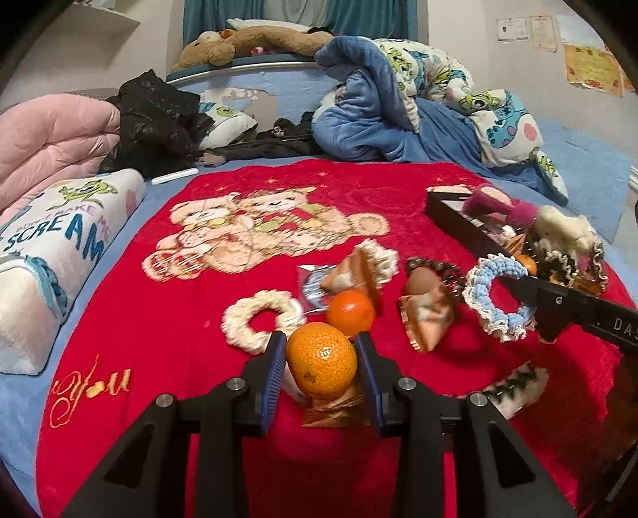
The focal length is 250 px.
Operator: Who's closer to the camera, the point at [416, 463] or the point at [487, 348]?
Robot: The point at [416, 463]
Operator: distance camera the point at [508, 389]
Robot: About 117 millimeters
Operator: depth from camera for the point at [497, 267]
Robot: About 135 millimeters
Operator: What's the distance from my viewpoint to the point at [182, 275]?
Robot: About 238 millimeters
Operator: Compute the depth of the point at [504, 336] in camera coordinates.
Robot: About 112 millimeters
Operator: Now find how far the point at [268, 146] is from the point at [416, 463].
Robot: About 1010 millimeters
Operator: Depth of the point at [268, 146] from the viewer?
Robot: About 858 millimeters
